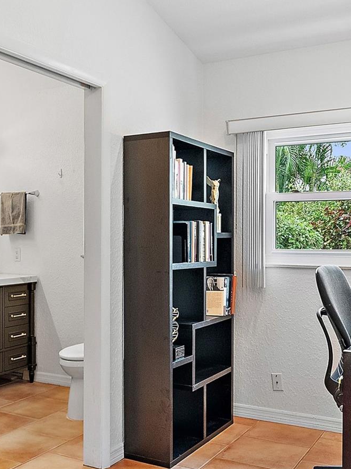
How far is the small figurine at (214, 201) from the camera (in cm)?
357.0
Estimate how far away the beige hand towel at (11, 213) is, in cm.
467.2
